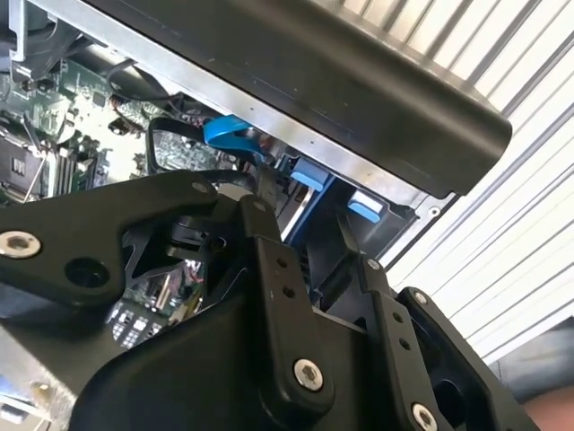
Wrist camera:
What is the true 3D distance from the spot at pixel (58,321) to the spot at pixel (418,111) (millimeters)? Answer in a sentence. Answer: It's about 131 mm.
What's the distance to the spot at pixel (542,86) from the camera position (millimeters)? Tell me briefly. Answer: Depth: 261 mm.
How far does the camera sit from the spot at pixel (58,321) (millimeters)? Answer in a sentence. Answer: The camera is 65 mm from the spot at pixel (58,321).
How far is the spot at pixel (57,263) from me, looking through this camera (millimeters)? Tell me briefly. Answer: 65 mm.
